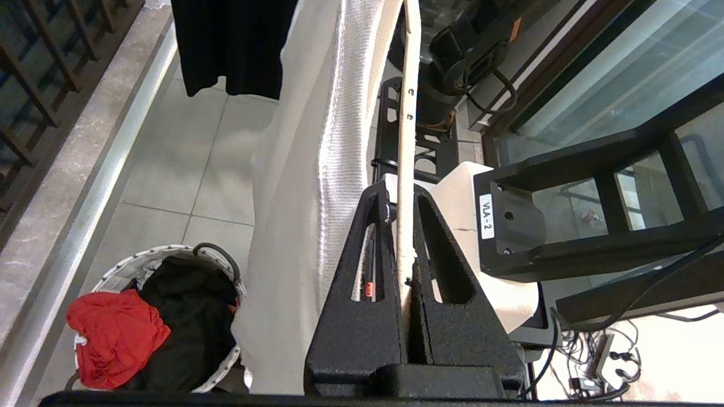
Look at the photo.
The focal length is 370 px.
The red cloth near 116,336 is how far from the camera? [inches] 30.1 inches
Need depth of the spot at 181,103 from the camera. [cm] 136.0 centimeters
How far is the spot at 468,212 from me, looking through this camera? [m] 0.321 meters
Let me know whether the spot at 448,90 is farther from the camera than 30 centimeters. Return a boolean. true
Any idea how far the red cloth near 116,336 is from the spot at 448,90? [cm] 80.7 centimeters
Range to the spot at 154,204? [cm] 117.8 centimeters
